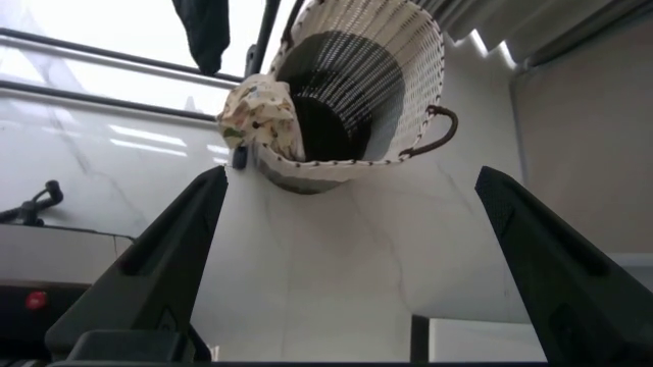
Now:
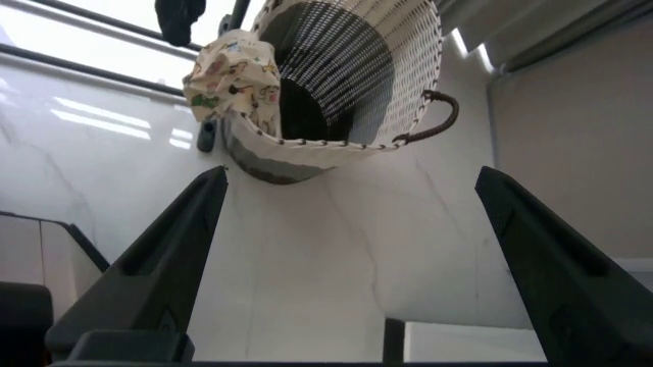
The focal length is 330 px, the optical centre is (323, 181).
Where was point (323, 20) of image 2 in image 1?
[337, 45]
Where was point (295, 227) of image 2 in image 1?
[322, 233]
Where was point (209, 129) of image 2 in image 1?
[242, 150]
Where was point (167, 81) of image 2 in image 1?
[204, 110]
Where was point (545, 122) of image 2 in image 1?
[571, 117]
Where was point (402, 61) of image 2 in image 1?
[411, 76]
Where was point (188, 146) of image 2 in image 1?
[225, 163]
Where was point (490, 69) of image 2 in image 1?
[512, 66]
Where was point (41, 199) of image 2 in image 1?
[109, 217]
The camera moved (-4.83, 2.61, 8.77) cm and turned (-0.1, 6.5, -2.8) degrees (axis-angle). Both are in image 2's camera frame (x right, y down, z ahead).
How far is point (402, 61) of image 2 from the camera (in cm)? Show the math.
Match in image 1: (411, 76)
Lens distortion: small
Without the rotation = (411, 76) rotated by (0.1, -6.5, 2.8) degrees = (377, 81)
Parallax in x = 377 - 402 = -25 px
Pixels from centre = 377 - 323 = 54 px
Depth = (focal length * move right - pixels from centre * move ahead) / parallax = (330 * (-4.83) - 54 * 8.77) / (-25) = (-1593.9 - 473.58) / (-25) = -2067.48 / (-25) = 82.7 cm
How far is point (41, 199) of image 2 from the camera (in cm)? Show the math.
Match in image 1: (109, 217)
Lens distortion: small
Without the rotation = (109, 217) rotated by (0.1, -6.5, 2.8) degrees = (50, 207)
Parallax in x = 50 - 41 = 9 px, too small to triangulate
Depth: about 72.8 cm
